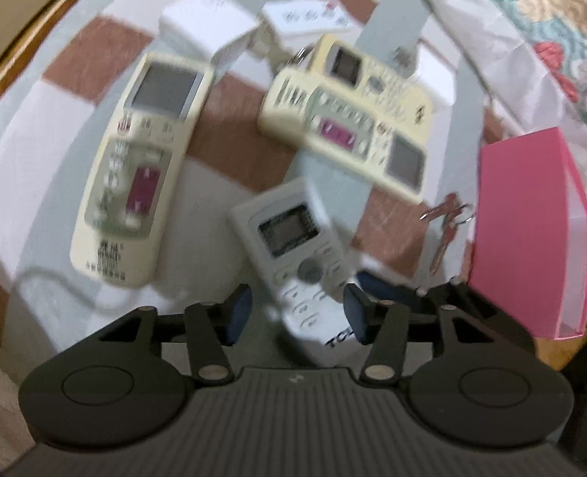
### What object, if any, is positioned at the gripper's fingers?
A small, pale remote control with a dark screen is positioned at the gripper's fingers.

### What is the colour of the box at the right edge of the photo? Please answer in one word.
Pink

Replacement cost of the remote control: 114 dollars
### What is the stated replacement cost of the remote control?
The stated replacement cost of the remote control is 114 dollars.

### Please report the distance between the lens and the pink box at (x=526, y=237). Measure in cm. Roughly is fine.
~20 cm

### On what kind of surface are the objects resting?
The objects are resting on a surface patterned with pale grey and brown bands.

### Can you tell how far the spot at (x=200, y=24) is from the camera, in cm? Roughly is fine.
~13 cm

